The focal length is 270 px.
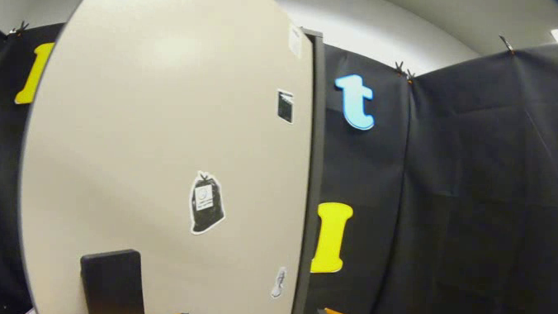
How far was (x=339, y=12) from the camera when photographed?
1.20 m

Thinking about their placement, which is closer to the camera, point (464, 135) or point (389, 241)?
point (464, 135)

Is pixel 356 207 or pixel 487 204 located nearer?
pixel 487 204

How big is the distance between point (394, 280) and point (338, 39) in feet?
4.17

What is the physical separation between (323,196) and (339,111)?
1.282 feet

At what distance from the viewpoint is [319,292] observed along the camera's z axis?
3.075 feet

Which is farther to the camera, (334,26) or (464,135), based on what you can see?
(334,26)

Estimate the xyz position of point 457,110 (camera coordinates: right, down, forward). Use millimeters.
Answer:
(739, -257, 937)

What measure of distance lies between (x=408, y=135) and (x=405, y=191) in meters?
0.29

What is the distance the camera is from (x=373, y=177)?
1070mm

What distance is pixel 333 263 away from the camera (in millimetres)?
967

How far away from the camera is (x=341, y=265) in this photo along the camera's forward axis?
3.211 feet

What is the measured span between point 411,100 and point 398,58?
0.29 m

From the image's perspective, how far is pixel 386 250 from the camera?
1058 mm

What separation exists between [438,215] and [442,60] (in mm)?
1159

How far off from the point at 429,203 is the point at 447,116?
433mm

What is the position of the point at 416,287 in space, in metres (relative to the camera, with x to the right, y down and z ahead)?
(0.595, 0.587, 0.898)

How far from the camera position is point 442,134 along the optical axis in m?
1.01

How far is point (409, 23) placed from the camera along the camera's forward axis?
4.508 feet

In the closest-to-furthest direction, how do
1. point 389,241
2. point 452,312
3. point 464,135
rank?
point 452,312
point 464,135
point 389,241

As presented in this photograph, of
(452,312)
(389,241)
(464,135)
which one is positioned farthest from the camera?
(389,241)

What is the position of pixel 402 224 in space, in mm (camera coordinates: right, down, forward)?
(546, 312, 1063)

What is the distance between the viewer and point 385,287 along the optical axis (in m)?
1.01
